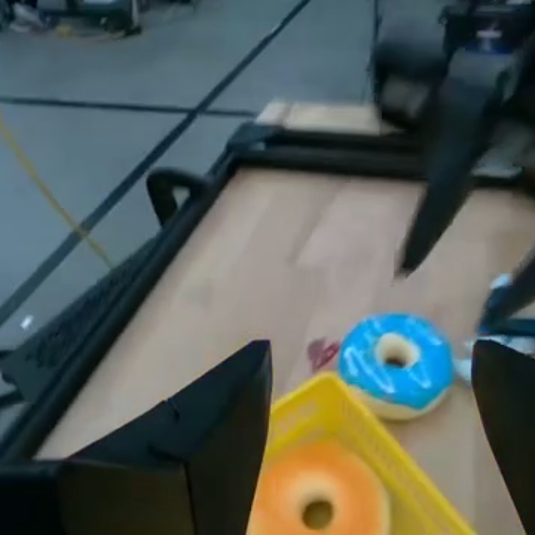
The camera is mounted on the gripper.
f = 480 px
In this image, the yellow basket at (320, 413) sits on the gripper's left.
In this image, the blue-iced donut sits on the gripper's right.
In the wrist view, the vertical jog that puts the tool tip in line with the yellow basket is 135 mm down.
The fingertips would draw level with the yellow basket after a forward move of 163 mm.
